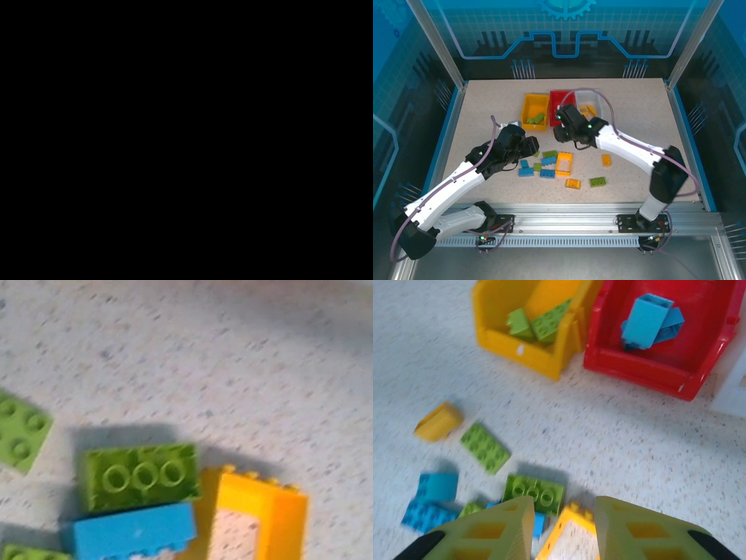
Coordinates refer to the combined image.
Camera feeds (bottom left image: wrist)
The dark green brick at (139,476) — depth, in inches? 11.1 in, roughly.
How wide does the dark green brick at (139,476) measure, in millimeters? Roughly 31 mm.
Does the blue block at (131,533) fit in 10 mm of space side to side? no
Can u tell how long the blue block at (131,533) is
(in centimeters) 6.6 cm, roughly.
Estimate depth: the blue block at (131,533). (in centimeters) About 26.1 cm.
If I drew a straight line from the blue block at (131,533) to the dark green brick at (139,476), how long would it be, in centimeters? Approximately 3.3 cm.
